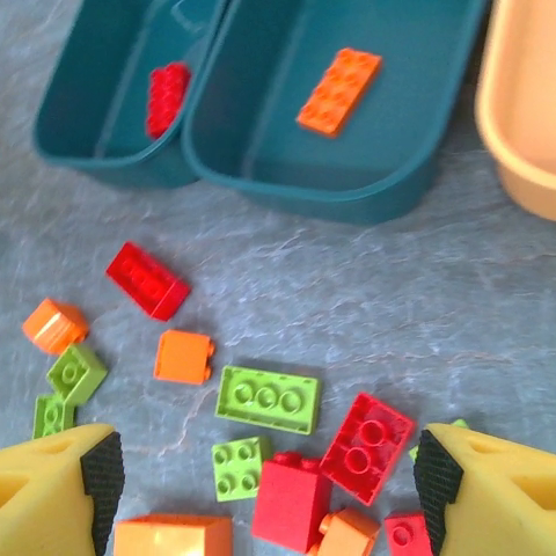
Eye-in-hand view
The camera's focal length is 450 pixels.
> If grasping right here misses the green square lego at column 78, row 373, was the gripper too far to the left or right in the camera view?
a) right
b) left
a)
> If the image is read out row by row starting from the top, is the orange brick at column 345, row 81 reached after the green square lego at column 78, row 373?
a) yes
b) no
b)
> If the image is turned a quarter turn clockwise, does the green square lego at column 78, row 373 end up higher or lower than the small light green plastic brick at column 276, row 400?
a) higher
b) lower
a)
> If I tell the robot to shift its gripper leftward in the camera frame, will that help it reach the orange brick at column 345, row 81?
a) no
b) yes
a)
